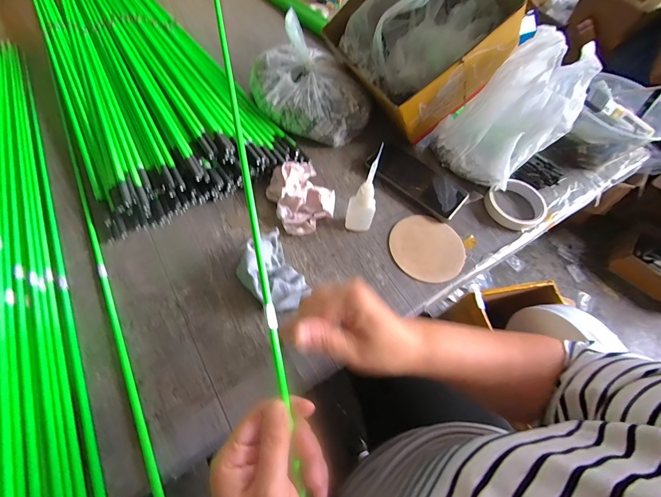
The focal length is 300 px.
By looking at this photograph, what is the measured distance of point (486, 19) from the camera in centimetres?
40.3

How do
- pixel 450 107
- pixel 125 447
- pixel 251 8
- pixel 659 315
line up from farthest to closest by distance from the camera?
pixel 659 315
pixel 251 8
pixel 450 107
pixel 125 447

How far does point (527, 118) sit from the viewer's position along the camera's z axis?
447 mm

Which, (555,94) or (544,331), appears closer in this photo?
(555,94)

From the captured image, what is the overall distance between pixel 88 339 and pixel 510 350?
44.7 cm

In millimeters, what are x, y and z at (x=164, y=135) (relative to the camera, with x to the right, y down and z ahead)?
(-233, -158, 422)

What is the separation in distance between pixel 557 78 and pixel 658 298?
1222mm

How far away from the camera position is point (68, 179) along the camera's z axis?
1.405ft

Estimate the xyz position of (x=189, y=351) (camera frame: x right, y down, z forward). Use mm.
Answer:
(-158, 115, 336)

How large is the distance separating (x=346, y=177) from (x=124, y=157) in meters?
0.31

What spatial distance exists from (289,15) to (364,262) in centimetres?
36.3

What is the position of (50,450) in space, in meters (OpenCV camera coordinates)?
(-0.259, 0.186, 0.278)

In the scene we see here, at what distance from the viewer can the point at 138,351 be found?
0.33 metres

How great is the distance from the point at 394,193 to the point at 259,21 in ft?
1.71

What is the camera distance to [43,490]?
26.4 centimetres

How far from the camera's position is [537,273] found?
48.26 inches

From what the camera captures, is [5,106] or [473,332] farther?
[5,106]

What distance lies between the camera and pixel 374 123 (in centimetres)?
52.8

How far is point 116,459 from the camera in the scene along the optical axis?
0.29m

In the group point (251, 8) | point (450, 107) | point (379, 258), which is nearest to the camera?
point (379, 258)

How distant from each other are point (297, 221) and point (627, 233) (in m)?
1.36

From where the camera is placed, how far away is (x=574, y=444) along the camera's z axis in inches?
8.44
